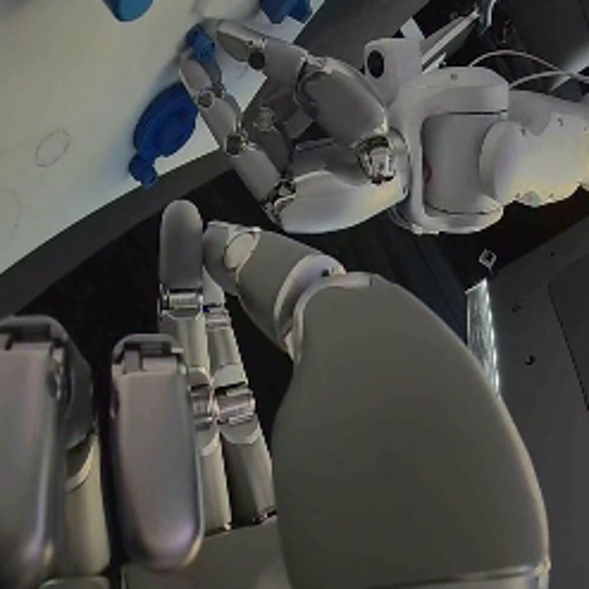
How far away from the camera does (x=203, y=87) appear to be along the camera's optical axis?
0.192 meters

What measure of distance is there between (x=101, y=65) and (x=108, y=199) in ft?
0.443

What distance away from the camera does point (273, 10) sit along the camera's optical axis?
0.648 feet

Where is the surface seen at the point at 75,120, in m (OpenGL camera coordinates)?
(-0.128, 0.086, -0.154)

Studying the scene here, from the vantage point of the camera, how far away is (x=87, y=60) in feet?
0.427

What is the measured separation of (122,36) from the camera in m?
0.139

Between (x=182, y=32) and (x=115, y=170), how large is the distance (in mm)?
110

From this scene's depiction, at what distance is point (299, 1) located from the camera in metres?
0.217

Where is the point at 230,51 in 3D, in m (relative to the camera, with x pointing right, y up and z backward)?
(-0.041, 0.129, -0.188)

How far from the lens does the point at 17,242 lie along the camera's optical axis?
0.575 ft

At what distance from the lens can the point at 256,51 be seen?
180 mm

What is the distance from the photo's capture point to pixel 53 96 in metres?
0.127

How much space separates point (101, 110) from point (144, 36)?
1.84 inches

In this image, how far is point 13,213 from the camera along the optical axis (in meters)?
0.154

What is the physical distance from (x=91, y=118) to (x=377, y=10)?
452mm

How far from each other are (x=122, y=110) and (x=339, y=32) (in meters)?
0.342

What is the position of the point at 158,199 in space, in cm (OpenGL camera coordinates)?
(-17.0, 9.9, -37.7)
